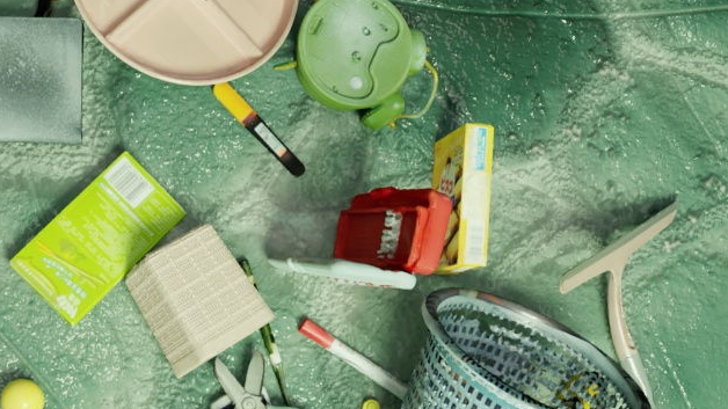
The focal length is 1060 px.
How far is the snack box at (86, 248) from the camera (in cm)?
102.0
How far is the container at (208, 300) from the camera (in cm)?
100.0
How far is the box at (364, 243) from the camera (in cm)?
97.7
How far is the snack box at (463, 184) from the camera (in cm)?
106.2
